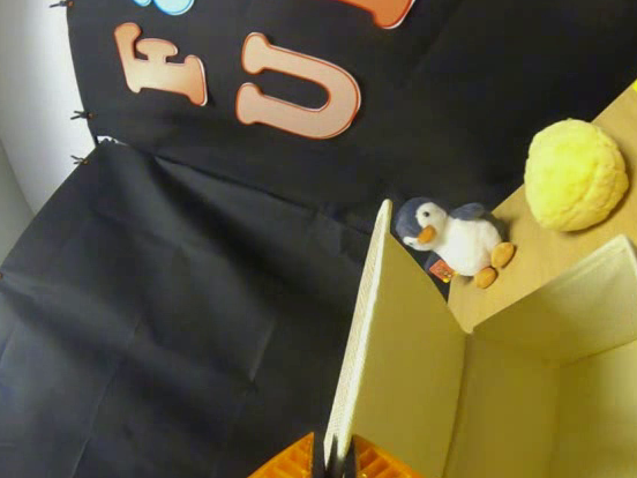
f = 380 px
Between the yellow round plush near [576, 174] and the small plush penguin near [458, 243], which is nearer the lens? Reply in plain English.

It's the yellow round plush.

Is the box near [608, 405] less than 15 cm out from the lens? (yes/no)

No.

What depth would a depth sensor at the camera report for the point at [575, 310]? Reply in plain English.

About 26.9 cm.

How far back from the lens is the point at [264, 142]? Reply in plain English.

It's 100.5 cm away.

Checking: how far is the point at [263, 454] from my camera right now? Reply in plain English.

It's roughly 77.2 cm from the lens.

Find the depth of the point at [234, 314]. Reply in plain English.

It's 96.4 cm away.

